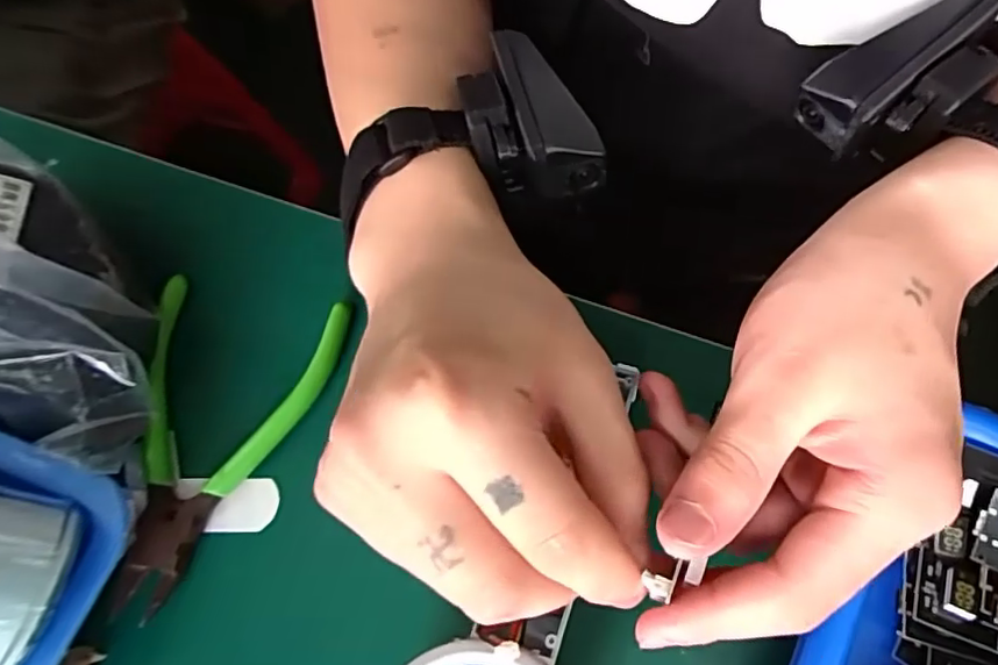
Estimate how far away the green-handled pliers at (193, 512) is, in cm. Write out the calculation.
Edge pixels: (171, 277), (115, 616)
Actual size parallel to the image plane ≈ 12.9 cm
Size in pixels = sqrt((171 - 115)^2 + (616 - 277)^2) = 344 px
Focal length ≈ 660 px
Distance = focal length * actual size / size in pixels = 660 * 12.9 / 344 = 24.8 cm
